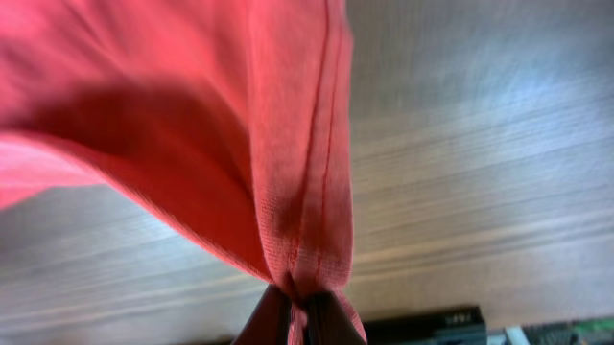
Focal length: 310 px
How far back from the lens is the point at [114, 80]?
[A] 176 mm
[B] 84 mm
A
Need to know how much deeper the point at [29, 300] is than the point at [127, 125].
[A] 45 mm
[B] 149 mm
[C] 100 mm
[D] 67 mm
B
Distance from camera: which is greater, the point at [54, 215] or the point at [41, 134]?
[A] the point at [54, 215]
[B] the point at [41, 134]
A
Find the real distance, not the image one, between the point at [420, 309] and the point at [127, 125].
[A] 316 mm
[B] 621 mm
A
